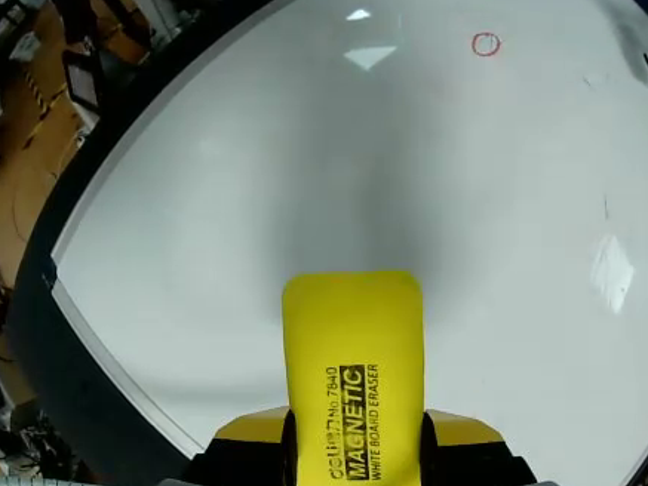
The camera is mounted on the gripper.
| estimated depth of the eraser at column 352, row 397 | 3.4 inches. |
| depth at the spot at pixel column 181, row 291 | 7.2 inches. |
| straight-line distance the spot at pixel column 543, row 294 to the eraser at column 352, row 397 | 6.3 inches. |
